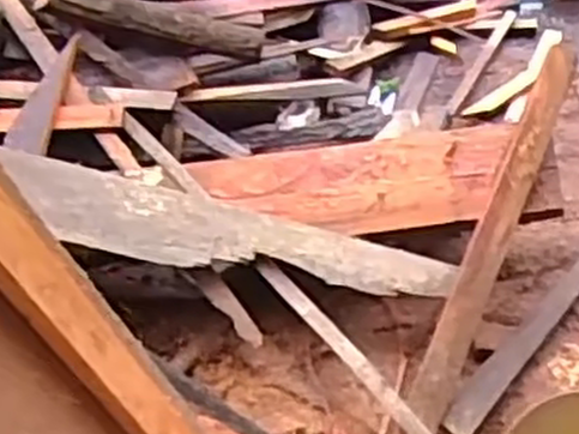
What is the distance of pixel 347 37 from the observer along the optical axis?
1.906 metres

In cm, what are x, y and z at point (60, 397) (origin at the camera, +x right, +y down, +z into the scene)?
(-19.7, 15.5, 85.4)

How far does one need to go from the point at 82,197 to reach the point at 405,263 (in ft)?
1.681

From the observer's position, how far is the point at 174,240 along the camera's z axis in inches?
56.96

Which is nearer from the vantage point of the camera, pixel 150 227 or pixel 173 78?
pixel 150 227

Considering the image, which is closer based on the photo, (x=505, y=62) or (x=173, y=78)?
(x=173, y=78)

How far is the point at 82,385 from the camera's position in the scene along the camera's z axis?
2.871 ft

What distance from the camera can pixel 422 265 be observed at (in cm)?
142.3

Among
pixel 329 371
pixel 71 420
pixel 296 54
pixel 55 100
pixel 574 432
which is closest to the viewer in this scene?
pixel 574 432

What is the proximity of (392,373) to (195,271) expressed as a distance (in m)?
0.337

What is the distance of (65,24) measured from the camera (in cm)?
171.8

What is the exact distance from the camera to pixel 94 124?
62.86 inches

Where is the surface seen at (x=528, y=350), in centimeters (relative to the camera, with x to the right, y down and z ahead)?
(36.1, 20.2, 142.4)

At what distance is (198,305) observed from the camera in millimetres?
1518

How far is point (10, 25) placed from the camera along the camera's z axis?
175.1cm

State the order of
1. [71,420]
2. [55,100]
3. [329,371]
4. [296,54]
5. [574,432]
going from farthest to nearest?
[296,54] > [55,100] > [329,371] > [71,420] > [574,432]

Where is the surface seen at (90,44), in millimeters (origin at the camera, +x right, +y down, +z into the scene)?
(-359, -312, 1719)

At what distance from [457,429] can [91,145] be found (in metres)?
0.748

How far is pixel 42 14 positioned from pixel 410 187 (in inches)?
30.07

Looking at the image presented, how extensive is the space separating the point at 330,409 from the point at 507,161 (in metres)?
0.465

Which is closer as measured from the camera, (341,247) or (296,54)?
(341,247)

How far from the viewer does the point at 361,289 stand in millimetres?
1424

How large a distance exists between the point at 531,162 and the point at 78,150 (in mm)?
741
